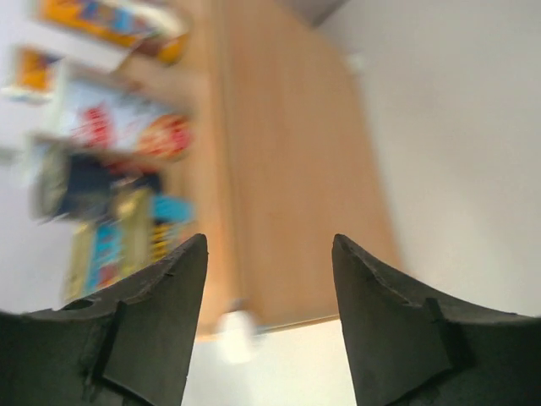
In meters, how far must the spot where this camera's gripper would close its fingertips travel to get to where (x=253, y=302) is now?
0.11

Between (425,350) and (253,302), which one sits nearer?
(425,350)

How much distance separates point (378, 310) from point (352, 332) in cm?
3.2

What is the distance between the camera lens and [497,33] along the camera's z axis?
16.83 inches

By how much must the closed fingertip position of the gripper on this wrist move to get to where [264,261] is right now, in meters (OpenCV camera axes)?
(-0.005, 0.030, 0.115)

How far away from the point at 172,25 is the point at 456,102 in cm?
37.7

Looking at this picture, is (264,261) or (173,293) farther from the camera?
(264,261)

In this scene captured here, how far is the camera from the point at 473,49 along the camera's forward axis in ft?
1.46

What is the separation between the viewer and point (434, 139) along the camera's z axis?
466mm

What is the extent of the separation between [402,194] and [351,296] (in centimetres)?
40.8

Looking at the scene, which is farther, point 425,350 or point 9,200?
point 9,200

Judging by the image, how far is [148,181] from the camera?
34.8 centimetres

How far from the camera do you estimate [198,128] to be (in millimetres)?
319

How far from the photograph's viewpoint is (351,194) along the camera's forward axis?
1.353ft

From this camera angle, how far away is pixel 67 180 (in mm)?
300

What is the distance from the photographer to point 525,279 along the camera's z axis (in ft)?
1.25

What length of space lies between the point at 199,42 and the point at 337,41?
1.160 ft

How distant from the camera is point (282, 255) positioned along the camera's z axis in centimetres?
28.4

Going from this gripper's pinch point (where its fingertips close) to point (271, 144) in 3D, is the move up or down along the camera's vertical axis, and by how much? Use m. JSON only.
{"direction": "up", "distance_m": 0.073}

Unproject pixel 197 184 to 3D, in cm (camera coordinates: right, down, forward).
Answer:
(-7.0, -1.7, 30.5)

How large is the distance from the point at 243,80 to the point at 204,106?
4.5 cm

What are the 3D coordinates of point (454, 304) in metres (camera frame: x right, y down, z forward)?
(0.042, 0.023, 0.075)

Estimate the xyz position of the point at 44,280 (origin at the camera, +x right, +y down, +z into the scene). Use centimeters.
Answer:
(-54.8, 18.6, 78.3)

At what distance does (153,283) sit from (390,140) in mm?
487

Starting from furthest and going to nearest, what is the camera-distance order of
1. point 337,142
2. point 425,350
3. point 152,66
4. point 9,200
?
point 9,200, point 337,142, point 152,66, point 425,350

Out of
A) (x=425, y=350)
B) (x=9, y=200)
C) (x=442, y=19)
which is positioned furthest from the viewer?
(x=9, y=200)

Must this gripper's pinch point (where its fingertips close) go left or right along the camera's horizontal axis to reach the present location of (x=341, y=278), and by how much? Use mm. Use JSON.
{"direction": "right", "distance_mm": 29}
